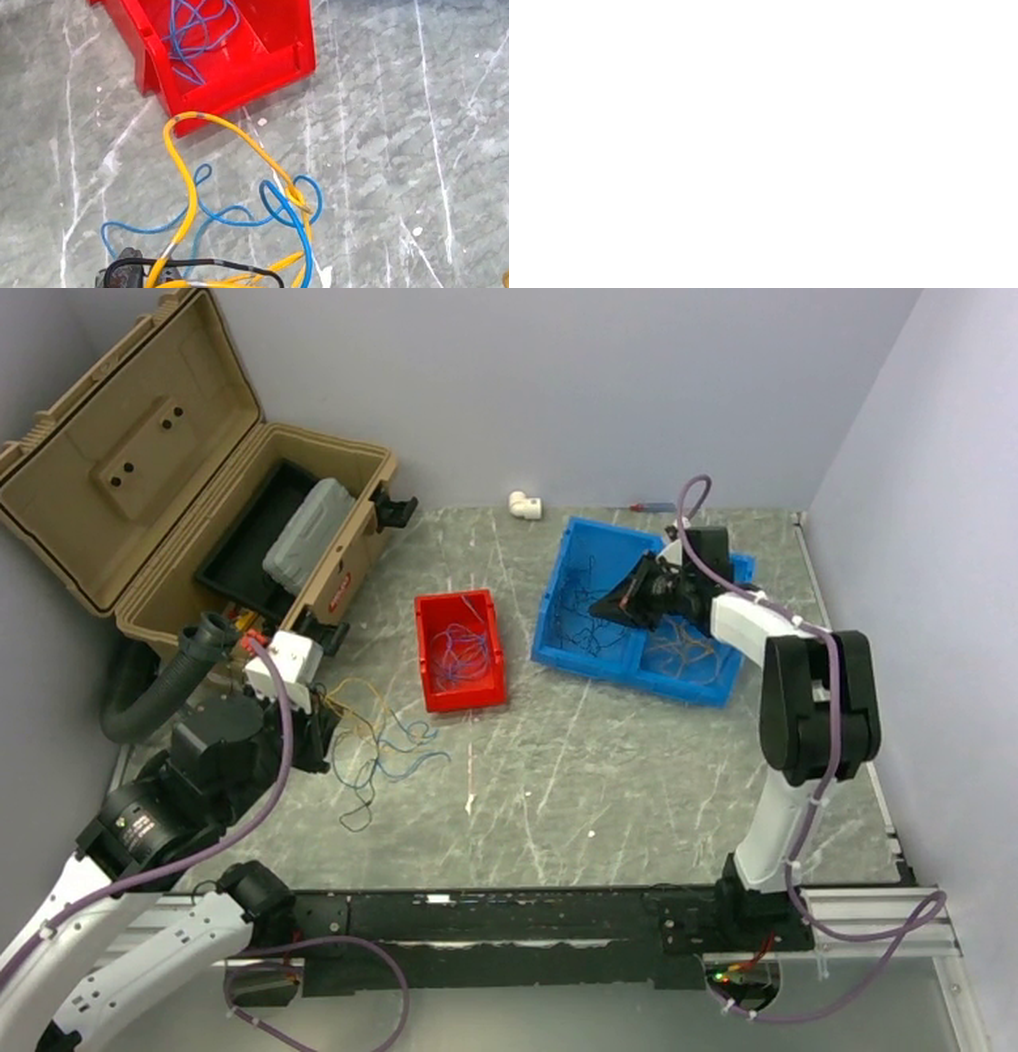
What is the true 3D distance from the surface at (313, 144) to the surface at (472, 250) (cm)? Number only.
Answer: 14.3
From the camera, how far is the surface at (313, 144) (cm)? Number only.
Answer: 44.9
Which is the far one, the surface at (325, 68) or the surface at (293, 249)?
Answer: surface at (325, 68)
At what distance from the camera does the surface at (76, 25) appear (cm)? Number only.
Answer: 44.4
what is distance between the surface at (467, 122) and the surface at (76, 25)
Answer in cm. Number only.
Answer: 32.4
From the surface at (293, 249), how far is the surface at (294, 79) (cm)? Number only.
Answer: 12.6
